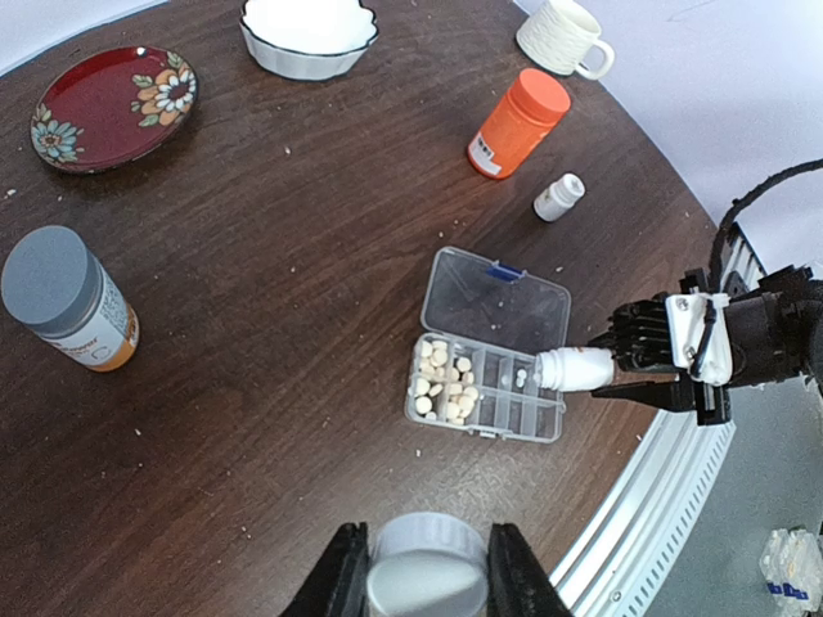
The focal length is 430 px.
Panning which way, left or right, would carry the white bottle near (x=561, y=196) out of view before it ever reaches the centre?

left

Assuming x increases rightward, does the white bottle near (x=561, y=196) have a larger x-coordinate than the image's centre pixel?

yes

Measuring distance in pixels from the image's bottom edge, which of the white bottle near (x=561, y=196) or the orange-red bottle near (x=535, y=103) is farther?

the orange-red bottle

